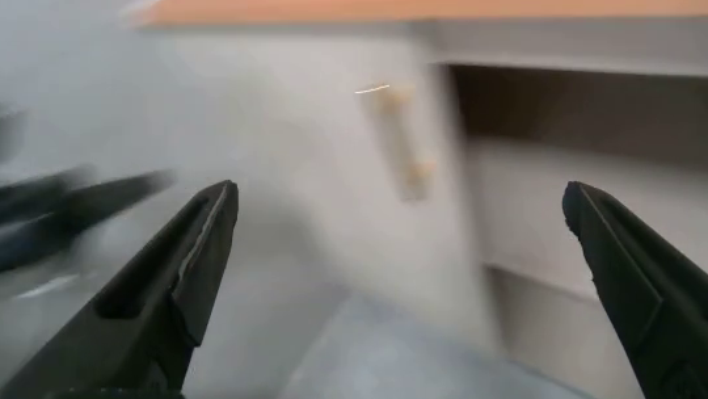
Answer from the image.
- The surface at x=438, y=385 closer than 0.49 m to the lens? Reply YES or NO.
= NO.
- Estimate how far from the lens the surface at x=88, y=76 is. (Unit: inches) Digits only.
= 21.9
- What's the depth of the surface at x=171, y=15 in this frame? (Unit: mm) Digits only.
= 504
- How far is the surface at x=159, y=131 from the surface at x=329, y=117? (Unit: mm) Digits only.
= 297
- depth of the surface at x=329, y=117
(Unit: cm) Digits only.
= 48.7
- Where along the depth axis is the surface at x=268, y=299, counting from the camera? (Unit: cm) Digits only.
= 89.4
